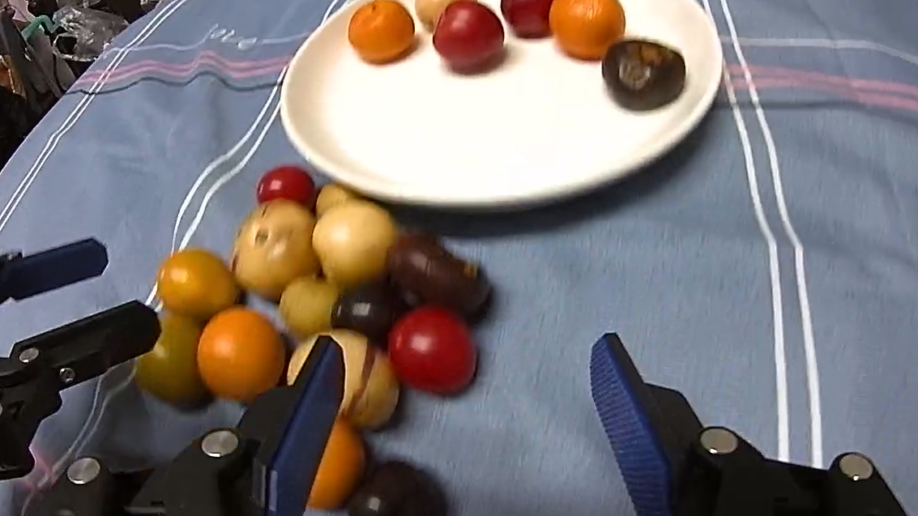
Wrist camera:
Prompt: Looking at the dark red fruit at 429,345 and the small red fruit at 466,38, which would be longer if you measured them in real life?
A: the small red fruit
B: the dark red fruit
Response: A

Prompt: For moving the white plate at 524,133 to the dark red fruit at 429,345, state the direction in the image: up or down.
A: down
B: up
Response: A

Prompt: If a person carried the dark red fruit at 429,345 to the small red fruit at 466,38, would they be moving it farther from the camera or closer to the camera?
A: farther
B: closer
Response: A

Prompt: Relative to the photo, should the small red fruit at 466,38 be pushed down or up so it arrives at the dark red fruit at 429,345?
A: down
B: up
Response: A

